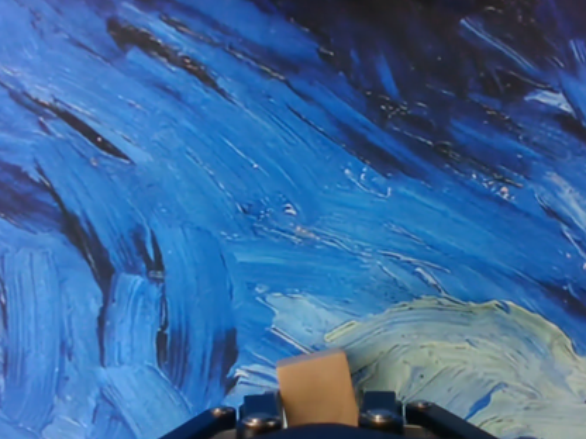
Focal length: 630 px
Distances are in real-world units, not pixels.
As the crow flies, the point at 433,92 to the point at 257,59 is 81 mm.
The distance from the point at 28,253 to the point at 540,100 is 240 mm.
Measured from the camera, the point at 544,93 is 280 mm away.
